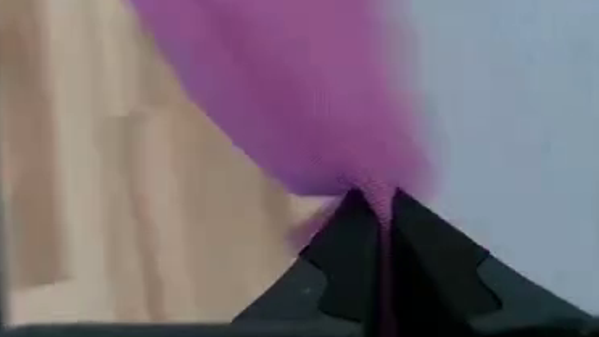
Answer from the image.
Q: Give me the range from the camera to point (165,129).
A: 418 millimeters from the camera.
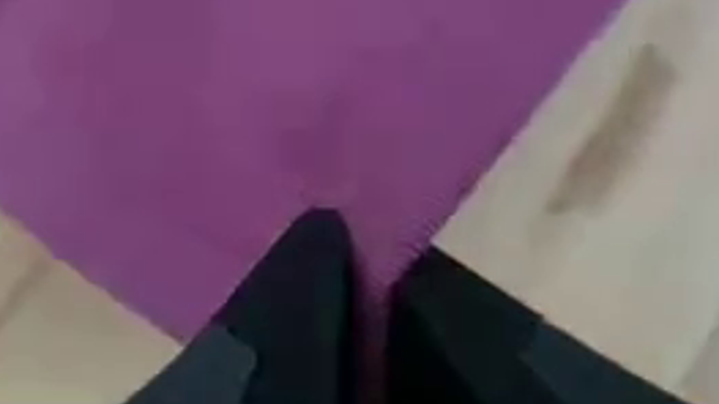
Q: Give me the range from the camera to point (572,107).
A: 183 millimeters from the camera.
